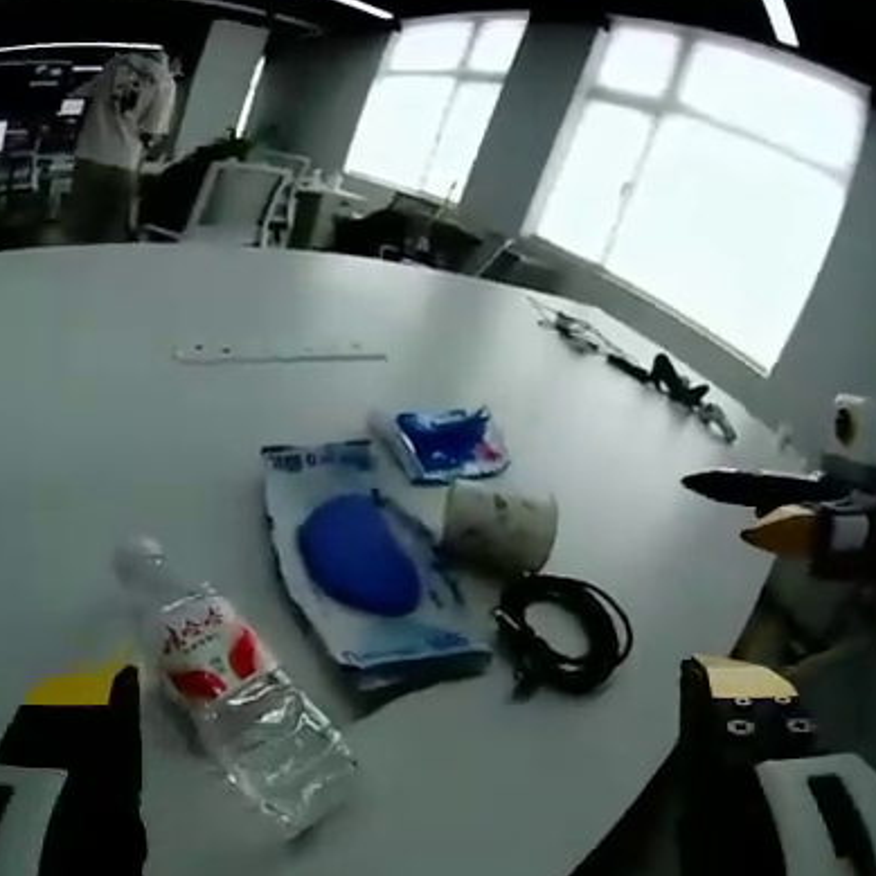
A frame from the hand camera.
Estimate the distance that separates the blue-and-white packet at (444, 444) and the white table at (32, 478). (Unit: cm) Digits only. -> 38.1
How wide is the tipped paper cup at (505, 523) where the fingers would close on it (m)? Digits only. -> 0.083
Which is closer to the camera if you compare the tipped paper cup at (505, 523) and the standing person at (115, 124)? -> tipped paper cup
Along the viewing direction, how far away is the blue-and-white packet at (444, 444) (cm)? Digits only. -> 48.0
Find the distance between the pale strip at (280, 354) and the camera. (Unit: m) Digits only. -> 0.573
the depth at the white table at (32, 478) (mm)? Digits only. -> 289
